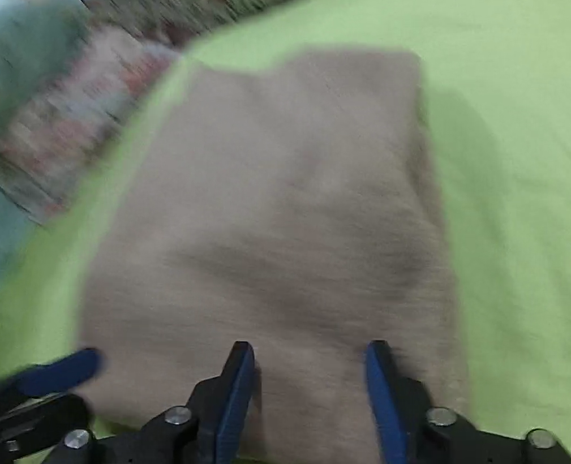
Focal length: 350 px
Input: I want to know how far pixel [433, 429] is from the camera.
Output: 6.3 cm
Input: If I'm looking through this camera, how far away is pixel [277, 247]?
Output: 13.7 cm
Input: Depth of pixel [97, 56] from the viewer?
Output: 55.0 cm
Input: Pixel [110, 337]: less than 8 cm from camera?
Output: No
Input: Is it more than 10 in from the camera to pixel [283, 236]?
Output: No
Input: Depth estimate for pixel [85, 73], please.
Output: 54.4 cm
